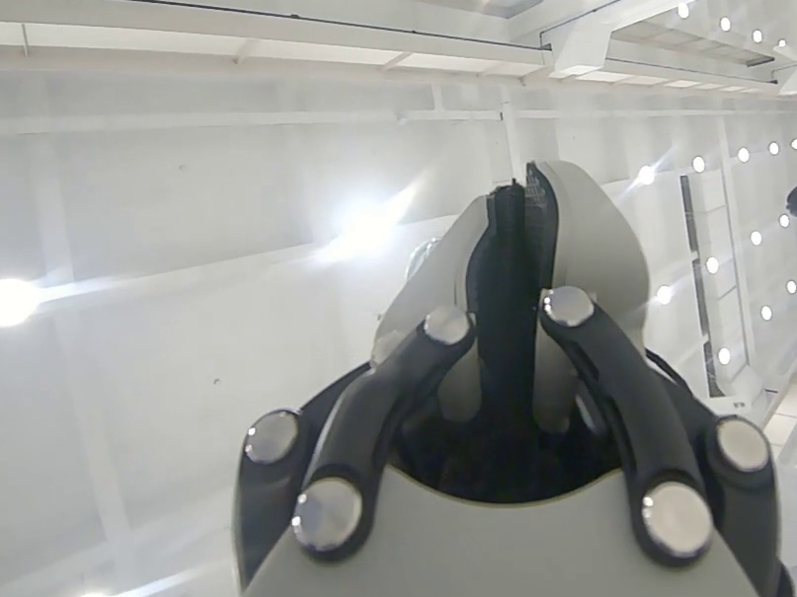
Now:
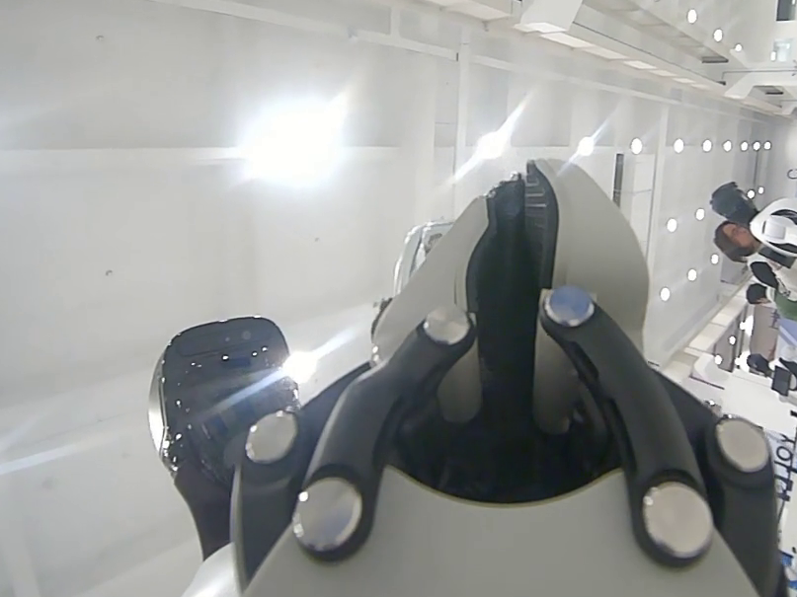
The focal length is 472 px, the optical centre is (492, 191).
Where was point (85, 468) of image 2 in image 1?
[213, 574]
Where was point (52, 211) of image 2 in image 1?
[158, 329]
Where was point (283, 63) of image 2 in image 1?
[341, 155]
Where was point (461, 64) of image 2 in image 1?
[506, 122]
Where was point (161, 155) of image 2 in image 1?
[246, 260]
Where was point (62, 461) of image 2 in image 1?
[191, 569]
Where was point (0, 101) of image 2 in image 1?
[102, 237]
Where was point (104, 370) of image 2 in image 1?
[220, 474]
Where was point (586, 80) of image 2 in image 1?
[631, 110]
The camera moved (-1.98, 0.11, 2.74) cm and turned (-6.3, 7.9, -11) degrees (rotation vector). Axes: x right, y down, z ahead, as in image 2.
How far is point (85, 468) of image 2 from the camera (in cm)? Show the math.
In image 1: (213, 574)
Lens distortion: too large to triangulate
Estimated depth ≈ 248.9 cm
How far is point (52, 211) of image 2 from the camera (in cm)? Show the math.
In image 1: (158, 329)
Lens distortion: too large to triangulate
Estimated depth ≈ 239.3 cm
